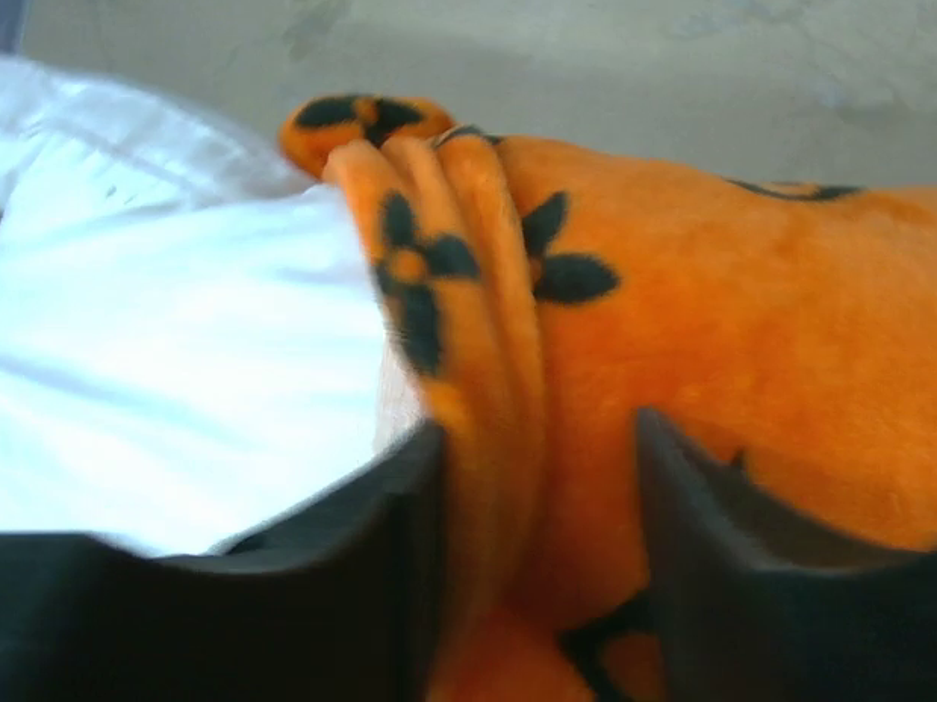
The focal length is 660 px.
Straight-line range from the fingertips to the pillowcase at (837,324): 2.9 inches.
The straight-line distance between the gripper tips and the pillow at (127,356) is 5.4 inches.
